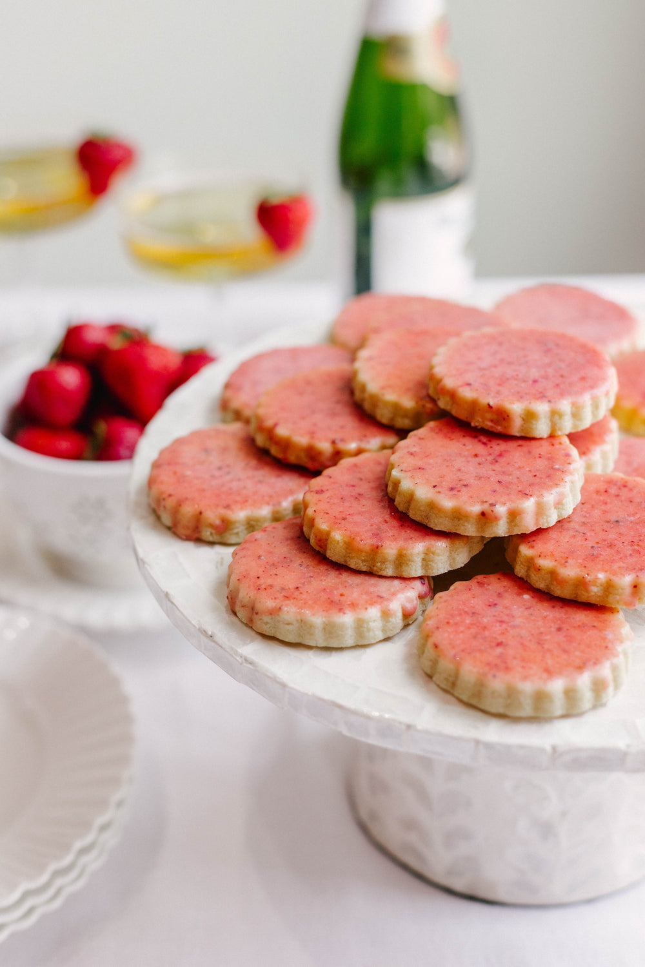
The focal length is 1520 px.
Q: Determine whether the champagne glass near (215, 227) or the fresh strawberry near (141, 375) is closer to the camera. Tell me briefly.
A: The closer one is the fresh strawberry.
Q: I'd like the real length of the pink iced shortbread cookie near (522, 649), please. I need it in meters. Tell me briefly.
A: Roughly 0.058 m.
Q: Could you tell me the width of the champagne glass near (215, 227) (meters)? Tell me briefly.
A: About 0.098 m, judging by the image.
